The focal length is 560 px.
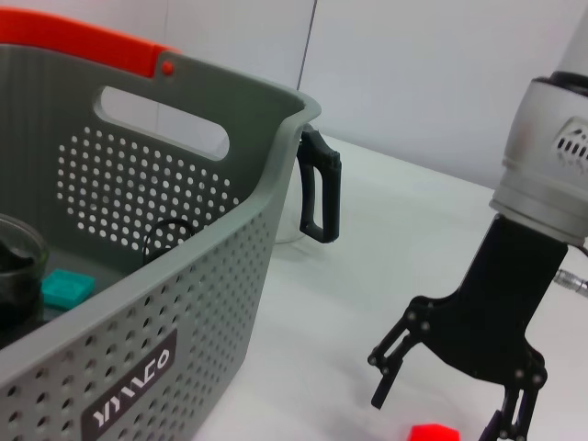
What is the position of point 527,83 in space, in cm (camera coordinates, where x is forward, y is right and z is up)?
(84.1, 35.6, 21.0)

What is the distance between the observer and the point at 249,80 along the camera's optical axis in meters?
0.362

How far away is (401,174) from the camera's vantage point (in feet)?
2.853

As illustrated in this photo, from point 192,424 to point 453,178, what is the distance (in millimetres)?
694

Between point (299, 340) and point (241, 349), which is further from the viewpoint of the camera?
point (299, 340)

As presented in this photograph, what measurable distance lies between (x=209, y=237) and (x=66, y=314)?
0.251 ft

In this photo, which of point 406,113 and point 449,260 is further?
point 406,113

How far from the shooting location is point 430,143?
3.045 feet

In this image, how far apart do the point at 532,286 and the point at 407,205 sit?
0.458 metres

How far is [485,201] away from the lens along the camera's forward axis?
0.832m

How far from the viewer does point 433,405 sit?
1.358 feet

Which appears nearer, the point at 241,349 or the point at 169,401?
the point at 169,401

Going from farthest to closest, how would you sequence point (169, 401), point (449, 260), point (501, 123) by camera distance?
point (501, 123) > point (449, 260) > point (169, 401)

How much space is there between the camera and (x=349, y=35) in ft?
2.969

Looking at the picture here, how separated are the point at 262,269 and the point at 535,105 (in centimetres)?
17.9

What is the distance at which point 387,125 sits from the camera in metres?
0.941

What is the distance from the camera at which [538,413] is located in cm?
43.1

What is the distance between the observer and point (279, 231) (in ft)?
1.993

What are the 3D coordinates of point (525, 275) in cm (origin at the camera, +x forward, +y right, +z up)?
(30.2, 12.7, -2.7)

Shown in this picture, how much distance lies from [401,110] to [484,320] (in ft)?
2.151

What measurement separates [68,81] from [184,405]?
258 mm

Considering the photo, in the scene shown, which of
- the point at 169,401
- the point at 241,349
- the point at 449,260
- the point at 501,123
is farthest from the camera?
the point at 501,123

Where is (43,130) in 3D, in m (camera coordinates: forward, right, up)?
(0.432, -0.187, 0.072)
